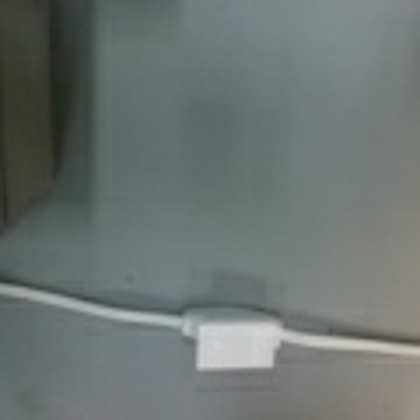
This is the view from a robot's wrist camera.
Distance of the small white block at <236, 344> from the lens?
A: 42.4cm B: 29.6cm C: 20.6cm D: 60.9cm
B
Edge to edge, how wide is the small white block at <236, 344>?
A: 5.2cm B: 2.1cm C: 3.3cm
C
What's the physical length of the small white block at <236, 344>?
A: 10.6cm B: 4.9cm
B
